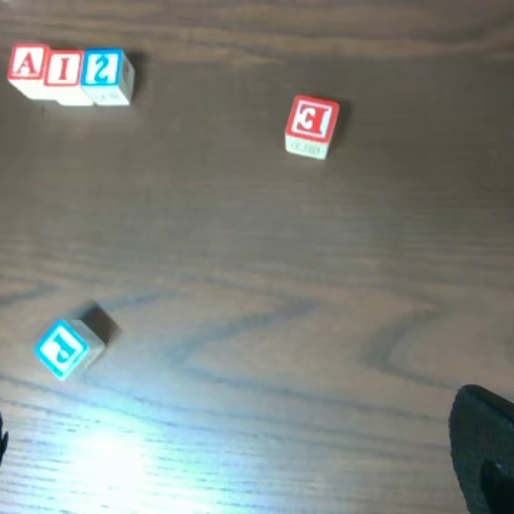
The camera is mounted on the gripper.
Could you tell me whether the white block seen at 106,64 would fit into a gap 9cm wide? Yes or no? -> Yes.
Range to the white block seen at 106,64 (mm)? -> 337mm.
